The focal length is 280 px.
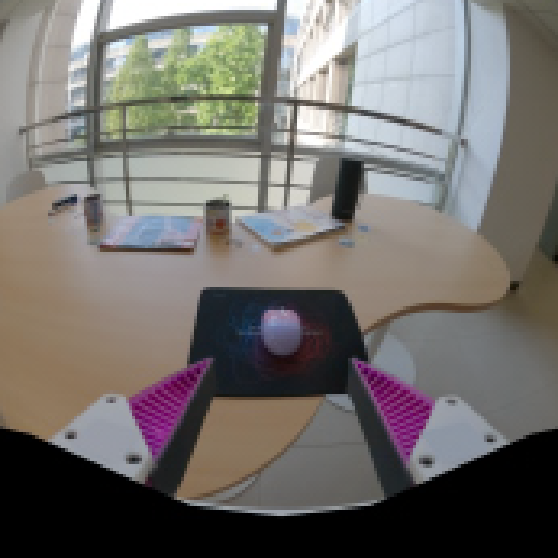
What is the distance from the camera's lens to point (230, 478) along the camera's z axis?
0.890 ft

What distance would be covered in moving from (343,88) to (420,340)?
192.0 cm

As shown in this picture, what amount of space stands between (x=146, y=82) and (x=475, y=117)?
252.8 centimetres

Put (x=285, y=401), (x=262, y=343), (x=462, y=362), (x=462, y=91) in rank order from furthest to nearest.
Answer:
1. (x=462, y=91)
2. (x=462, y=362)
3. (x=262, y=343)
4. (x=285, y=401)

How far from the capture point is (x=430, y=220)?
41.33 inches

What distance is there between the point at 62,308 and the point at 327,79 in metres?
2.174

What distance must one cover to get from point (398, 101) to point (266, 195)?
1.410 meters

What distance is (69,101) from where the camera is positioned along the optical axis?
60.93 inches

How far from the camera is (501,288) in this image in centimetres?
66.7

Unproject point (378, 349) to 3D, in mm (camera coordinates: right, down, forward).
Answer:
(530, 384, 1409)

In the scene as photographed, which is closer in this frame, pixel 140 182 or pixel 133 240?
pixel 133 240

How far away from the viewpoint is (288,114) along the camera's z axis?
67.09 inches

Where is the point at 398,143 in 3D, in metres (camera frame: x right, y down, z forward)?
(0.914, -1.020, 1.834)

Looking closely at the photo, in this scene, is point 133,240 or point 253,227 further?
point 253,227

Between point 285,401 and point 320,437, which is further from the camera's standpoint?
point 320,437

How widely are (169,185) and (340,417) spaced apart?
6.492 ft

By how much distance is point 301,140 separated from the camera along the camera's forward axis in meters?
1.883

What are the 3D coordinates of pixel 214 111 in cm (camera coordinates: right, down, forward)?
(-46.6, -118.8, 172.1)

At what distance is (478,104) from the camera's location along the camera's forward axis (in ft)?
4.566

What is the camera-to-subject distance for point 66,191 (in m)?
1.008

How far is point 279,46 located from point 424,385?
89.02 inches

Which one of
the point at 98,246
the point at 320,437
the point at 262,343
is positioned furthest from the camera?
the point at 320,437

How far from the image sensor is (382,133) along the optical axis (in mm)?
1794
